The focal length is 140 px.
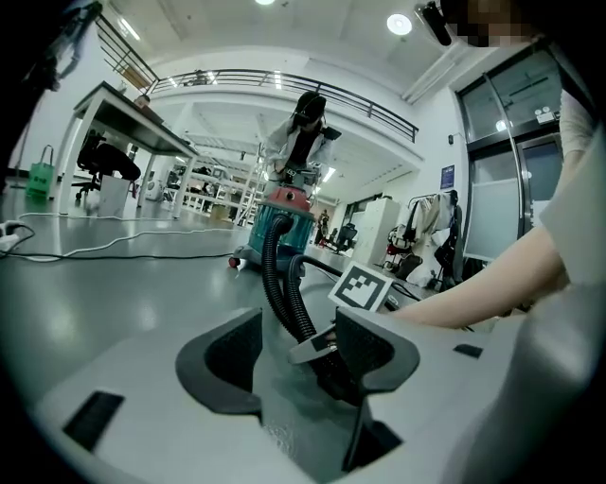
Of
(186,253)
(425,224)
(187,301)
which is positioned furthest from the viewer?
(425,224)

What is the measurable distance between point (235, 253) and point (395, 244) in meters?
2.804

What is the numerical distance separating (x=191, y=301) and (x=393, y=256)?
3.342 meters

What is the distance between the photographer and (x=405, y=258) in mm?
1854

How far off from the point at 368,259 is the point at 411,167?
2.432m

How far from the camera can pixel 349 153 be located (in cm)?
338.4

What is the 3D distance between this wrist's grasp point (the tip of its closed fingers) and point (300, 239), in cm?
56.4

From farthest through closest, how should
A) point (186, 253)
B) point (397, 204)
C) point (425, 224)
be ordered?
point (397, 204) > point (425, 224) > point (186, 253)

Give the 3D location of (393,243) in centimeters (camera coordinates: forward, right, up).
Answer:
(251.3, 179.3, -7.5)

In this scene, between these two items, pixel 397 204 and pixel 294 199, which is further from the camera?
pixel 397 204

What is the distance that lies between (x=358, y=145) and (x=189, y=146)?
125.17 inches

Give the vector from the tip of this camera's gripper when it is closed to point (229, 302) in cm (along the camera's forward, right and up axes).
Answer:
(28.6, -22.9, -14.4)

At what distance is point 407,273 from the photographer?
176.3cm

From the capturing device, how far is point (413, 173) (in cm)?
279.8

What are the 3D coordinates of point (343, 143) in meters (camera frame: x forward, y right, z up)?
(2.930, 0.986, 2.271)

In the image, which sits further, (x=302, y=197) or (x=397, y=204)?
(x=397, y=204)

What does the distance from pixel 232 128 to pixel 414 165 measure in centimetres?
478.8

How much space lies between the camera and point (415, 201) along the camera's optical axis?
234.6 centimetres

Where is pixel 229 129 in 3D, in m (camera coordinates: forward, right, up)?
(3.319, -2.083, 3.204)

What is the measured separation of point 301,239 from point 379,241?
3.041m

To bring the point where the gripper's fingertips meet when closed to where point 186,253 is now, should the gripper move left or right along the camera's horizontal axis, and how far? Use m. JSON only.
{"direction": "left", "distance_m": 0.592}

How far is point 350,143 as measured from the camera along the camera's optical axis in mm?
2819

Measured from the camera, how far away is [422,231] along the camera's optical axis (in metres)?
1.846

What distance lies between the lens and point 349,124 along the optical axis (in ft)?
7.721

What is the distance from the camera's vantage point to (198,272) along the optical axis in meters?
0.496

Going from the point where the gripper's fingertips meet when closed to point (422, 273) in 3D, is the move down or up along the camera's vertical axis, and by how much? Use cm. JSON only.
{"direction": "down", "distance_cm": 42.6}

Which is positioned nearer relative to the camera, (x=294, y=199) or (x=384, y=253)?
(x=294, y=199)
